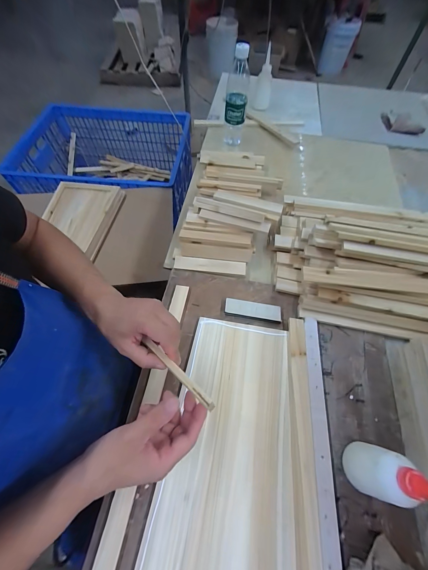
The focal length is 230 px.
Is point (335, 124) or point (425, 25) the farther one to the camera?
point (425, 25)

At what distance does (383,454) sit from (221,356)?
26.4cm

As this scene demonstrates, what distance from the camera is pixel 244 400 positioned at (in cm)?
41.3

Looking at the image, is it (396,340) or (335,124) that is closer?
(396,340)

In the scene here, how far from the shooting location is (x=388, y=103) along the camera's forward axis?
3.091ft

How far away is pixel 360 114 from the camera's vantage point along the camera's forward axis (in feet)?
3.279

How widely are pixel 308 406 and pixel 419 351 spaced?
0.714ft

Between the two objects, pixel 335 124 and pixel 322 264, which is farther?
pixel 335 124

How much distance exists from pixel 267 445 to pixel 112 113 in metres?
1.686

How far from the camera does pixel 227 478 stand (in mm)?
353

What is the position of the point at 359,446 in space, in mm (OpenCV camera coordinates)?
(219, 244, 353)

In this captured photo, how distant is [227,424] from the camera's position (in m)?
0.395

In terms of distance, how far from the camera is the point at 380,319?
18.13 inches

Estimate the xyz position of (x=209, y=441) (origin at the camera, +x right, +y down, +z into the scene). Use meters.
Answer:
(-0.008, 0.256, 0.382)

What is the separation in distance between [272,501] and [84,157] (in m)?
1.993

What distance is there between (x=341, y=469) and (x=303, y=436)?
0.073 m

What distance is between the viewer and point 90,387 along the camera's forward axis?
32.3cm

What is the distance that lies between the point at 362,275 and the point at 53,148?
1759 mm

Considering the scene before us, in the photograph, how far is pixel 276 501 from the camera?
0.333m

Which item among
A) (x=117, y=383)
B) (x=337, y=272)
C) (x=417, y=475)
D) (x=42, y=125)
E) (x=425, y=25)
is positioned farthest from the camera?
(x=425, y=25)

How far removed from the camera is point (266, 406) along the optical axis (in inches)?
15.92

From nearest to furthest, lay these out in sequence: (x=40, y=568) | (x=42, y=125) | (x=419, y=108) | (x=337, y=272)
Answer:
1. (x=337, y=272)
2. (x=40, y=568)
3. (x=419, y=108)
4. (x=42, y=125)

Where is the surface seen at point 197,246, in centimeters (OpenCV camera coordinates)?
(-3.6, -8.7, 52.1)
